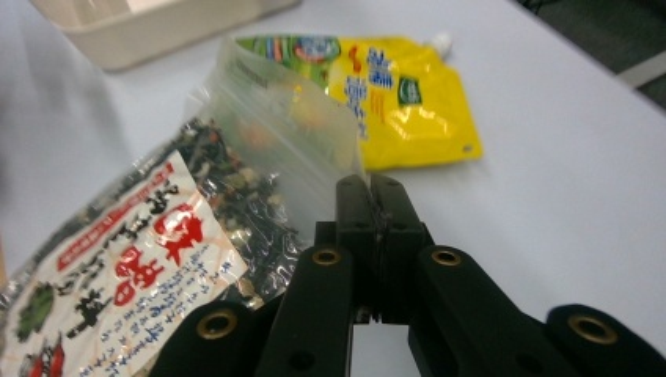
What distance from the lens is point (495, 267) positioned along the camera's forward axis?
0.23 metres

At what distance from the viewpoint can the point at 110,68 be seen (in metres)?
0.30

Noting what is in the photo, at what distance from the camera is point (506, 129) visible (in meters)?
0.28

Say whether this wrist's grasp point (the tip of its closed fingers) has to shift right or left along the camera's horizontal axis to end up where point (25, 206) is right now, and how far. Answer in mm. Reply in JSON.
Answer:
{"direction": "left", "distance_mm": 234}

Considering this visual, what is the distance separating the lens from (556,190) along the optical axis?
0.829 feet

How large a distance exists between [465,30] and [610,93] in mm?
140

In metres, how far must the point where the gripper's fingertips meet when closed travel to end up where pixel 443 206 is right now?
0.15

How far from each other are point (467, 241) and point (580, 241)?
0.259 feet

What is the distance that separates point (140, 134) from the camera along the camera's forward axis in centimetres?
27.8

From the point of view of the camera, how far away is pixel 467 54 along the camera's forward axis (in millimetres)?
322

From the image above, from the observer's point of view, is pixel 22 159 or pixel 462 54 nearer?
pixel 22 159

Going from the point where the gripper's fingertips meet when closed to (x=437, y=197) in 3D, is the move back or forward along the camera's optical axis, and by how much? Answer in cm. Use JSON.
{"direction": "forward", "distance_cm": 13.8}

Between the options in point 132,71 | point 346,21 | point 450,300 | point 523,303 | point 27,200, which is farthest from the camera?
point 346,21

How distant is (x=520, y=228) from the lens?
0.782 ft

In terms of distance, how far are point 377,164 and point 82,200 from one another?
8.64 inches

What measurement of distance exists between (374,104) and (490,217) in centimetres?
12.3

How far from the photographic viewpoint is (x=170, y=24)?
29.5 cm

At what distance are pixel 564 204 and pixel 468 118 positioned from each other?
93 millimetres

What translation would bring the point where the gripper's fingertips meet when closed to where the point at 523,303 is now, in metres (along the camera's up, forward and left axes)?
(-0.067, 0.102, -0.112)

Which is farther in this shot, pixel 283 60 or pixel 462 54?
pixel 462 54

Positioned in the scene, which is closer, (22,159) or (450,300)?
(450,300)

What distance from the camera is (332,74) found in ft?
0.91

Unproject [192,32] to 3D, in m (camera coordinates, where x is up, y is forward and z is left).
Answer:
(0.144, 0.313, 0.129)

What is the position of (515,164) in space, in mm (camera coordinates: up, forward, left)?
(18, 264, -142)

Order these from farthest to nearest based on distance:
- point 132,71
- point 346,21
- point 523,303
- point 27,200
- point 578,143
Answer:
1. point 346,21
2. point 132,71
3. point 578,143
4. point 27,200
5. point 523,303

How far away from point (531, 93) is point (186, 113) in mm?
299

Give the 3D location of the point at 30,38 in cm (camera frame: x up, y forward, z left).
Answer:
(14.6, 33.2, 29.4)
